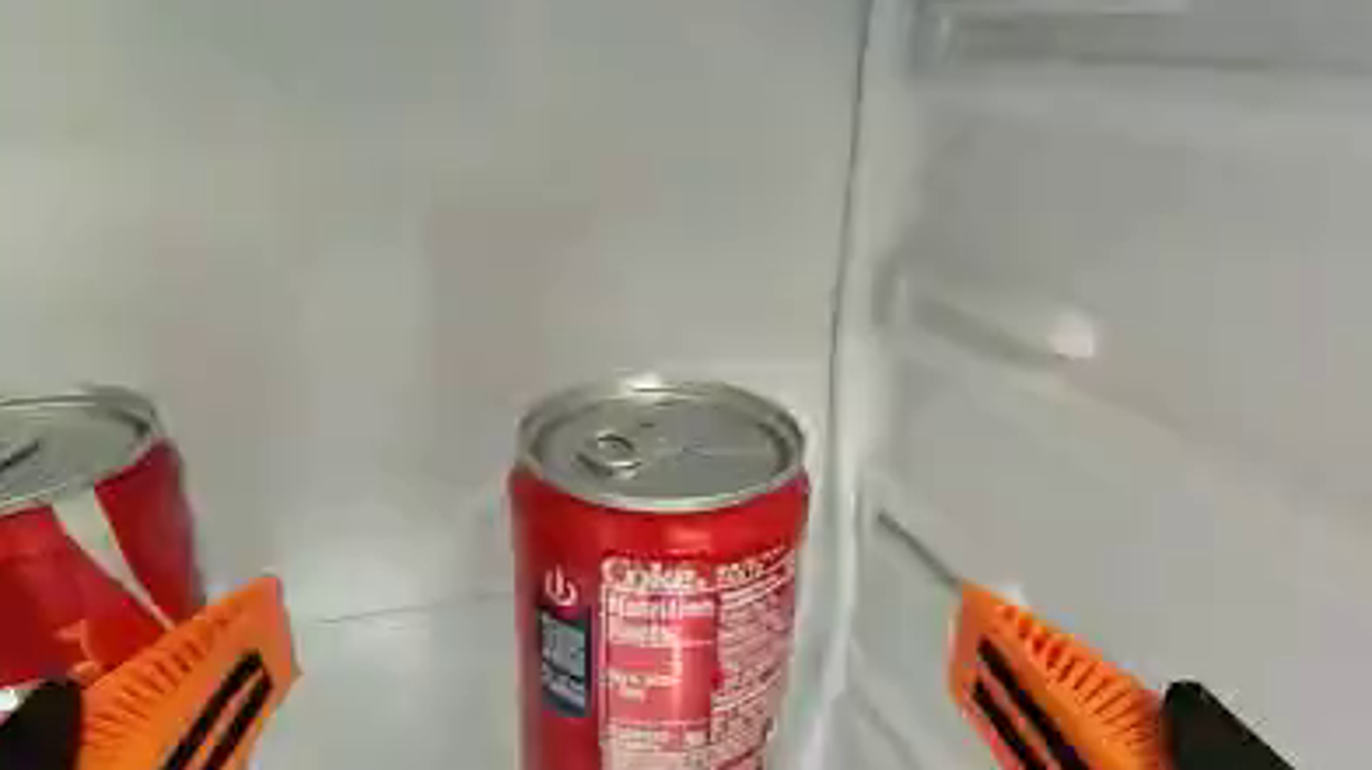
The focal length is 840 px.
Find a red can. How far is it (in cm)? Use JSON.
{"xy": [656, 488], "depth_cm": 14.2}
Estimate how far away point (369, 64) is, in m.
0.239
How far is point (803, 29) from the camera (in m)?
0.272
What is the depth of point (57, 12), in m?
0.212
